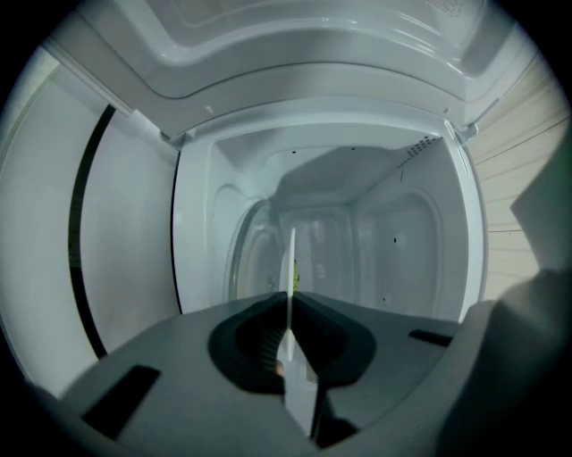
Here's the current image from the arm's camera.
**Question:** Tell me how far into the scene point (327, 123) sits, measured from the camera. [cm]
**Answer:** Roughly 6.7 cm

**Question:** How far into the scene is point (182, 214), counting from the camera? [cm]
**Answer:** Roughly 7.5 cm

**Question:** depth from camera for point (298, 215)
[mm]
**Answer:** Roughly 308 mm

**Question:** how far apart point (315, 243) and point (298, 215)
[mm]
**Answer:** Roughly 75 mm

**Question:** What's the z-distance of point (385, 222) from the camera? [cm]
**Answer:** Roughly 17.5 cm

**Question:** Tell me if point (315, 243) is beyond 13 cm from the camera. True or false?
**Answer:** True

